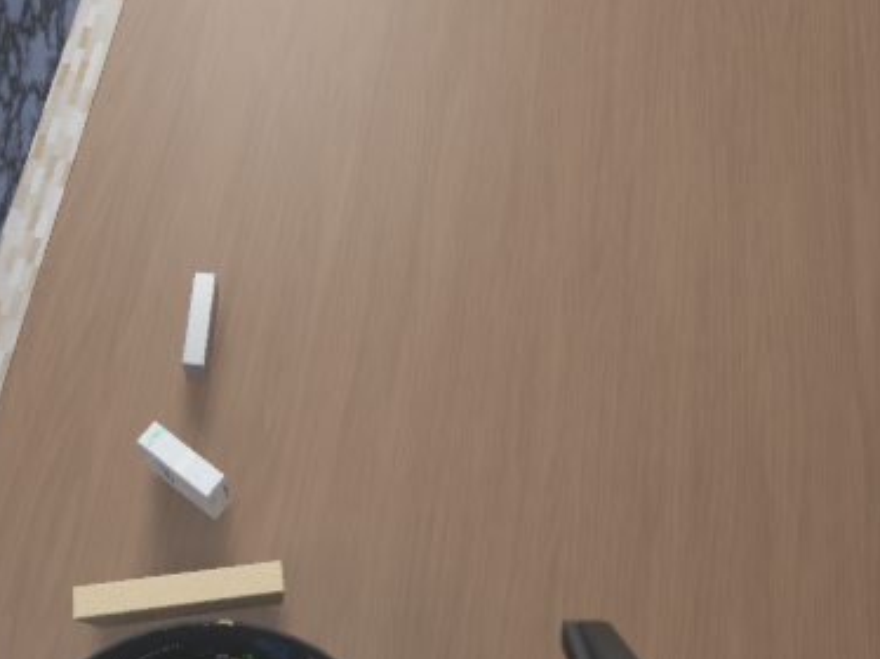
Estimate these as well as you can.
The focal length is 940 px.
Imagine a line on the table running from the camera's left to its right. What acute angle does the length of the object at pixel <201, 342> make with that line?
88 degrees.

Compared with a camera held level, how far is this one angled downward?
67 degrees.

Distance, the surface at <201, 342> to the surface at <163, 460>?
102 mm.

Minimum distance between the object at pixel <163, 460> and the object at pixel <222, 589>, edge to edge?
42 mm.

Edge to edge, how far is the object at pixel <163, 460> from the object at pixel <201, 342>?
52 mm.

